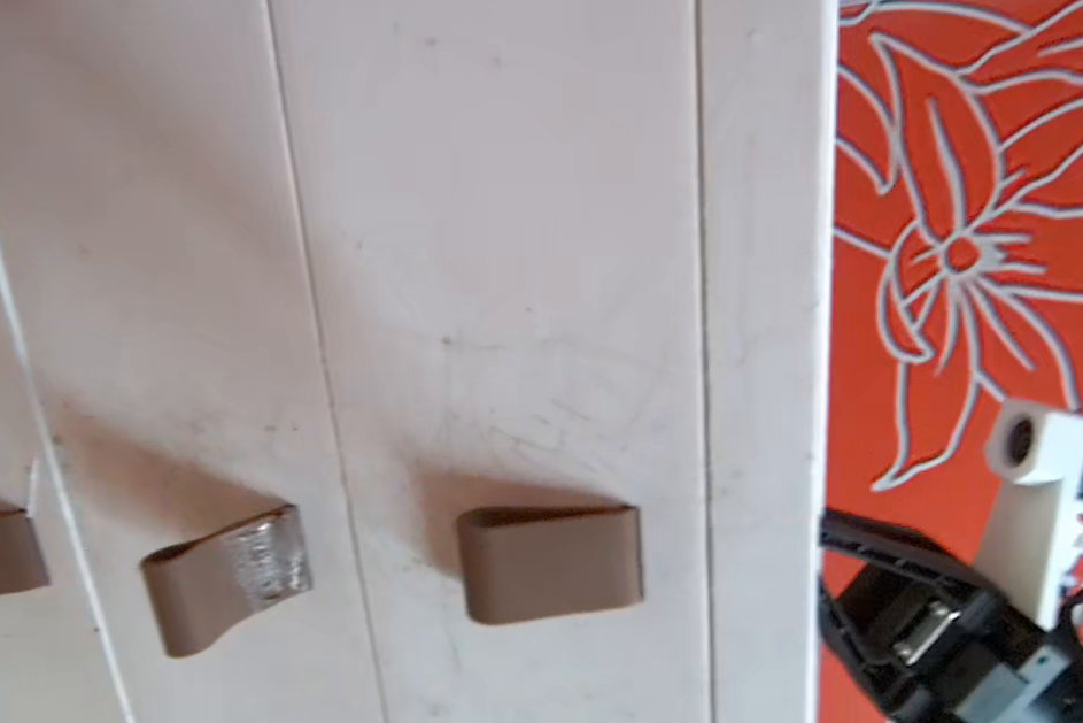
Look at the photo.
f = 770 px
Operator: How long do you think the brown handle located at column 547, row 561 is (millimeters)? Use a full sentence.
Robot: The actual length of the brown handle located at column 547, row 561 is close to 36 millimetres.
Operator: To pick up the brown handle located at column 547, row 561, how wide is it across (millimeters)? Use a full sentence.
Robot: In reality, the brown handle located at column 547, row 561 is 21 millimetres wide.
Operator: Let me know the depth of the brown handle located at column 547, row 561. [millimeters] Use a full sentence.
Robot: The camera depth at the brown handle located at column 547, row 561 is 154 millimetres.
